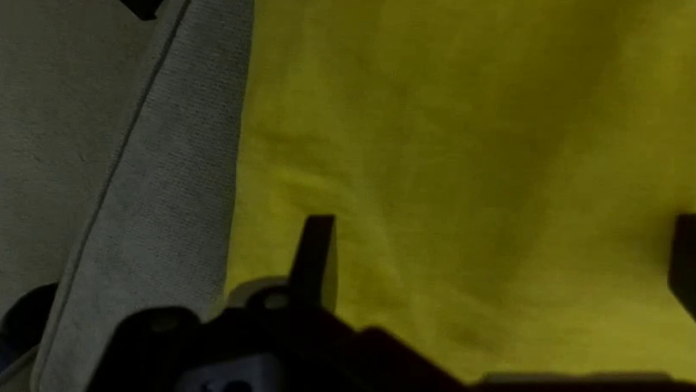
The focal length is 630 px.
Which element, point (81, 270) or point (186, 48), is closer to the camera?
point (186, 48)

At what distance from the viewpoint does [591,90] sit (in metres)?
0.153

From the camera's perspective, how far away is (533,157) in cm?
16.6

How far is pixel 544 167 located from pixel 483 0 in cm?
4.8

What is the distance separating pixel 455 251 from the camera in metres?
0.186

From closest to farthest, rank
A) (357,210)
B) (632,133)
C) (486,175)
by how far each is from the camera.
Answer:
1. (632,133)
2. (486,175)
3. (357,210)

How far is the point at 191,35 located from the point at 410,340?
25.3 centimetres

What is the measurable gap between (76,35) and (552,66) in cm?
91.1

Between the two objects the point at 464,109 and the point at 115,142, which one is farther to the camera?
the point at 115,142

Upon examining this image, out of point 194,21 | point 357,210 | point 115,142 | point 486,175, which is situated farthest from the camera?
point 115,142

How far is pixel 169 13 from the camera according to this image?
1.309 feet

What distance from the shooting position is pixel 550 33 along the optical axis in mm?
158

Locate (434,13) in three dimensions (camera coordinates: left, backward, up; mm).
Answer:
(-25, -174, 52)

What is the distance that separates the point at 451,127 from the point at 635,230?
0.188 ft

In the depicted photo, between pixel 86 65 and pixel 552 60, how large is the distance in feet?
2.973

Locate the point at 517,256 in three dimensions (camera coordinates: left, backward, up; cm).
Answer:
(-4.7, -17.1, -1.7)

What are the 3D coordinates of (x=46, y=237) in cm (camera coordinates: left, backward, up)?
(49.0, -107.2, -6.6)

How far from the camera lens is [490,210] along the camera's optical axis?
6.94 inches

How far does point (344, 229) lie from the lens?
232 millimetres

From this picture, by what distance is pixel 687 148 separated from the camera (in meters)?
0.149

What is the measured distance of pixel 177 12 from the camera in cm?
38.5

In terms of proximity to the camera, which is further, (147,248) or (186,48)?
(147,248)

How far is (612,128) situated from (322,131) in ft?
0.343
